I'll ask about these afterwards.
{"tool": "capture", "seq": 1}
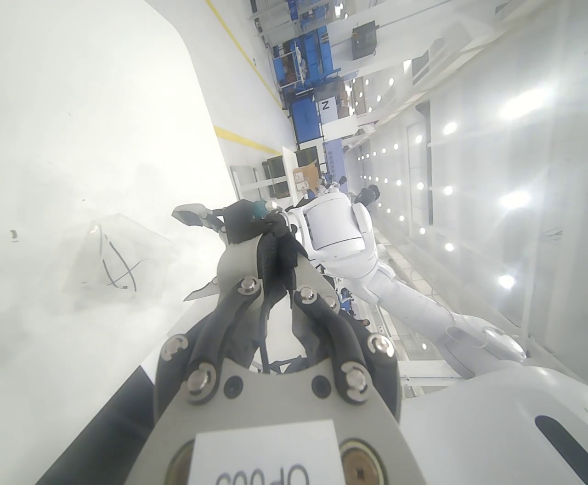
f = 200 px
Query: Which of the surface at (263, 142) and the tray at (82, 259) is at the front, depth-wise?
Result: Closer: the tray at (82, 259)
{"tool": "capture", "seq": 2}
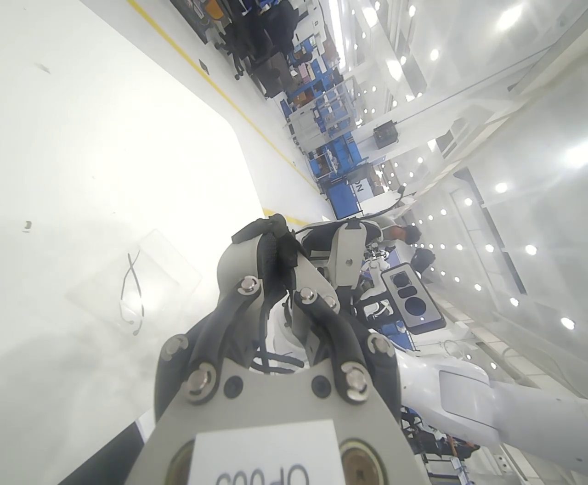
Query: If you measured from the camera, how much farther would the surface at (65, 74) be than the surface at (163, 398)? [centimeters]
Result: 20.2 cm behind.
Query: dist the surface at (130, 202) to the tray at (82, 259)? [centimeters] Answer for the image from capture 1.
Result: Best guess: 10.9 cm.
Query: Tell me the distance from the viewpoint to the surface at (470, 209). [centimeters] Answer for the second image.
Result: Close to 523.1 cm.
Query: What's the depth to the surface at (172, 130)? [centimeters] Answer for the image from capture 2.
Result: About 41.0 cm.
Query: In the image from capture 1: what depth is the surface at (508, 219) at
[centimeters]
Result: 387.0 cm.
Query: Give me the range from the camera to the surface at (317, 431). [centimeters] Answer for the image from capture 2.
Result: Somewhere near 5.0 cm.
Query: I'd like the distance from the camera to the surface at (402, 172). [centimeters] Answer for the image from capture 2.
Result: Roughly 614.4 cm.
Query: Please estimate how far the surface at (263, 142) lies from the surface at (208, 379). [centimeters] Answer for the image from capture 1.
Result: Somewhere around 350.8 cm.
